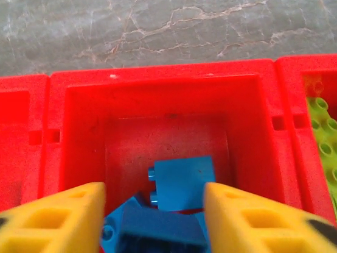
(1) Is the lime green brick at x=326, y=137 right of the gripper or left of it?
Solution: right
